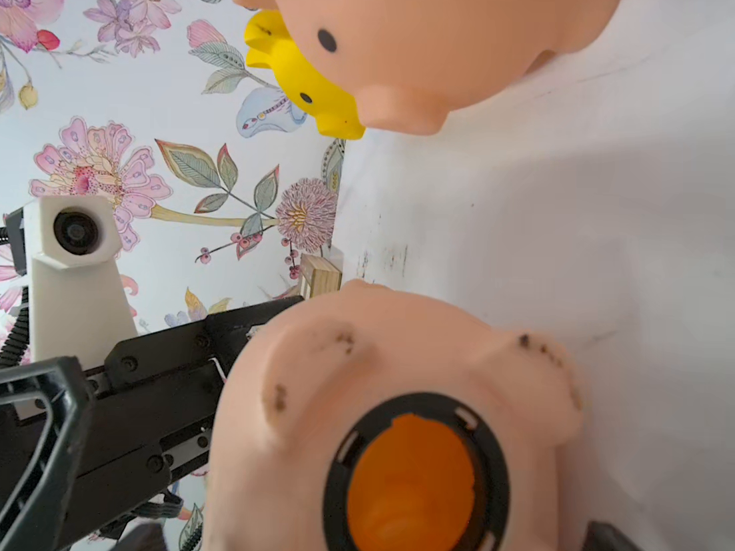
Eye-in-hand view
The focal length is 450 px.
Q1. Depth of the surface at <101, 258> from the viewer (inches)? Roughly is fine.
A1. approximately 8 inches

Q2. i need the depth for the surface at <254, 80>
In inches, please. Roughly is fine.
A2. approximately 22 inches

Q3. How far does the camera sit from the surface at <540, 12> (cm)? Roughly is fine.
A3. approximately 13 centimeters

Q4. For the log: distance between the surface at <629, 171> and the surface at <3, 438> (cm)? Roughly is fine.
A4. approximately 21 centimeters

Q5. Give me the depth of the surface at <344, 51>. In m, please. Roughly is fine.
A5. approximately 0.13 meters

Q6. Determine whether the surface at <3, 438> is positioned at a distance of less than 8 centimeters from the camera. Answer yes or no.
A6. no

